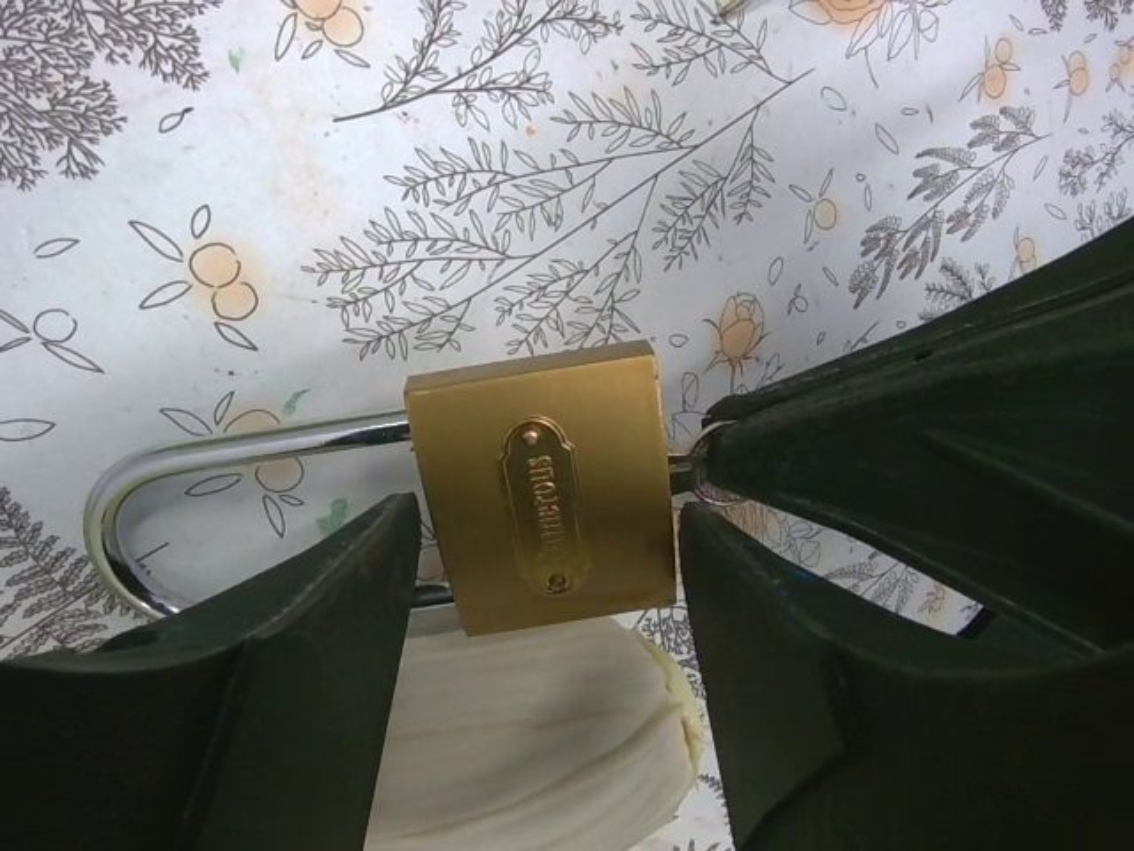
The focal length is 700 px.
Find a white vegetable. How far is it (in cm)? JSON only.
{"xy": [553, 736], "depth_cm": 14.4}
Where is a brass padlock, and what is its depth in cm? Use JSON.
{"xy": [541, 451], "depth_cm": 12.4}
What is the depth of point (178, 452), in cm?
14.5
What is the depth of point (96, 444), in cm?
13.8
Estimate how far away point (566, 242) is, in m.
0.175
